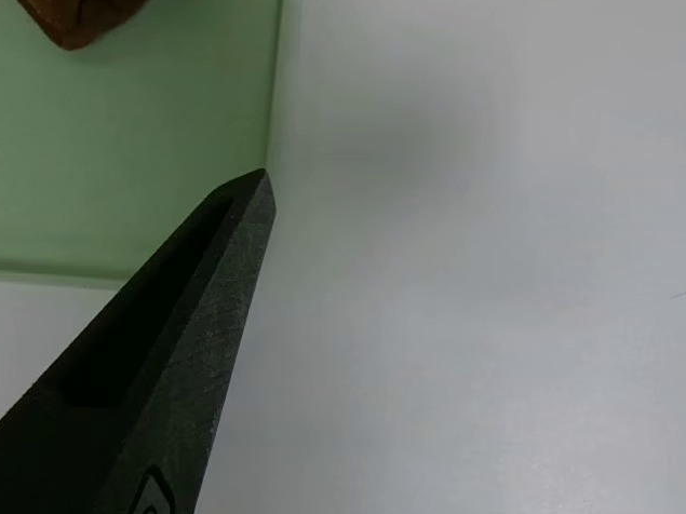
[INFO] distance from camera to the surface at (159, 237) (centimetres): 33
[INFO] depth to the surface at (639, 273) (centimetres): 31
[INFO] spatial distance the surface at (380, 52) to the surface at (102, 492) (centimetres): 28
[INFO] 3D dist the surface at (159, 237) to the surface at (639, 273) (centimetres): 22
